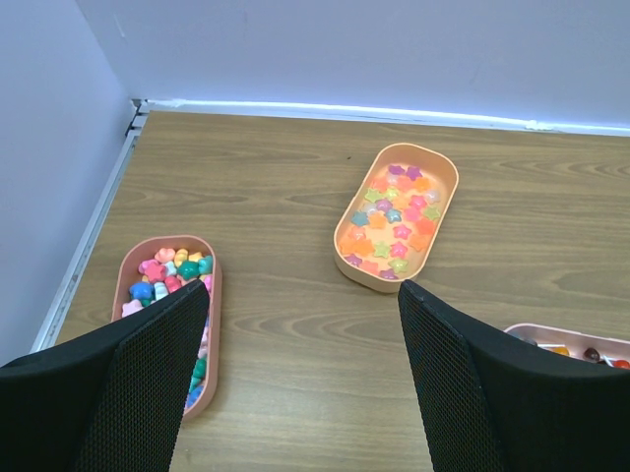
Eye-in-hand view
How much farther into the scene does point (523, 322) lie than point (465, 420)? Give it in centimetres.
33.2 centimeters
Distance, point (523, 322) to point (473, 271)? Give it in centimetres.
7.4 centimeters
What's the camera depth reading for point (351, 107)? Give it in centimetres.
58.4 centimeters
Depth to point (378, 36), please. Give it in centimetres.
48.9 centimeters
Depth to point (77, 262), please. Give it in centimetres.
48.4 centimeters
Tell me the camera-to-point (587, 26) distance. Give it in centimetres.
45.1 centimeters
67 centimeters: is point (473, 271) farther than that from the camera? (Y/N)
N
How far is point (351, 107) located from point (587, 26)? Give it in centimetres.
30.2 centimeters
